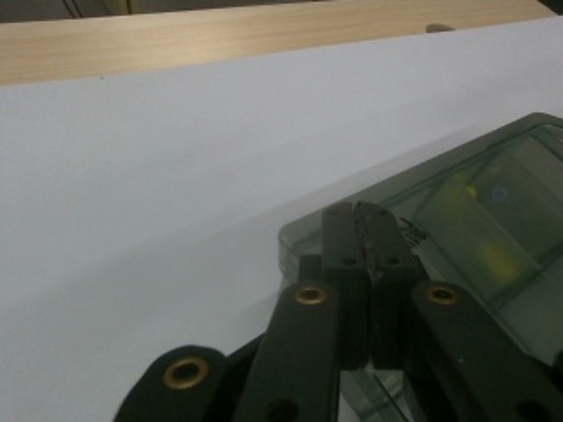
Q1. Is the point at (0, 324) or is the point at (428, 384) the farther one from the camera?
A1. point at (0, 324)

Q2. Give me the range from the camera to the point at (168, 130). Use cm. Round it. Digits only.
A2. 23

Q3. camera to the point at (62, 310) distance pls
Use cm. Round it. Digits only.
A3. 16

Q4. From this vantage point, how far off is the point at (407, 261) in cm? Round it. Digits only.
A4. 8

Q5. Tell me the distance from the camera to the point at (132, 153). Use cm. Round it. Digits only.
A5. 22

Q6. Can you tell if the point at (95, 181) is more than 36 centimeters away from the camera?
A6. No

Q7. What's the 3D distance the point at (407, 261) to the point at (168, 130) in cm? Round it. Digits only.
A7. 19

